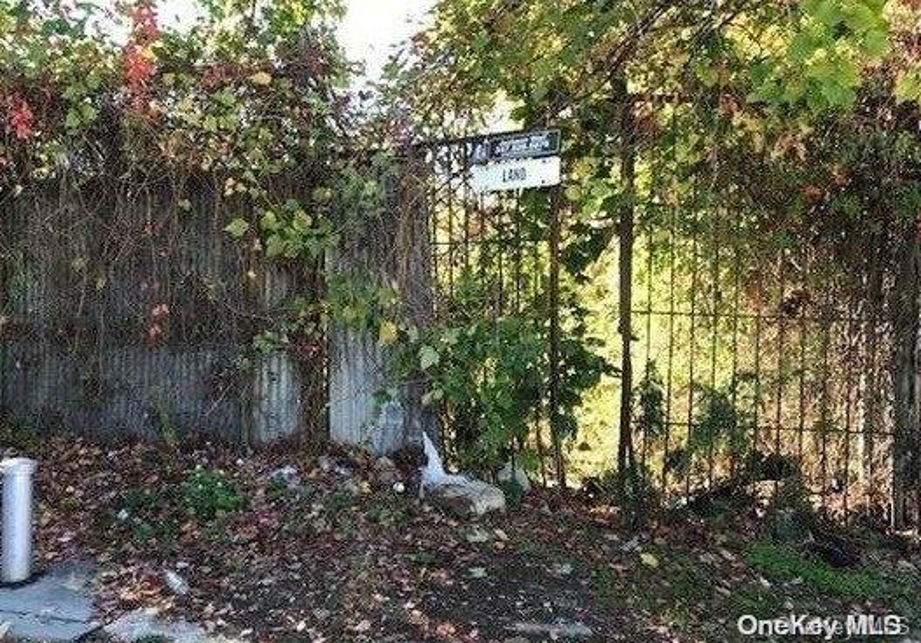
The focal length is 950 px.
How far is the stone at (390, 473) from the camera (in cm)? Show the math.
Edges: (377, 458), (395, 483)
Physical size ≈ 19.8 cm
Size in the image = sqrt((395 - 377)^2 + (483 - 458)^2) = 31 px
Distance from the camera = focal length * physical size / size in the image = 950 * 19.8 / 31 = 606.8 cm
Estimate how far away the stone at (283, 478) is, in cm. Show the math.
Edges: (270, 477), (300, 477)
Physical size ≈ 19.7 cm
Size in the image = 300 - 270 = 30 px
Distance from the camera = focal length * physical size / size in the image = 950 * 19.7 / 30 = 623.8 cm
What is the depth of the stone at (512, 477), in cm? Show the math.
Edges: (497, 473), (531, 486)
Physical size ≈ 23.2 cm
Size in the image = sqrt((531 - 497)^2 + (486 - 473)^2) = 36 px
Distance from the camera = focal length * physical size / size in the image = 950 * 23.2 / 36 = 612.2 cm
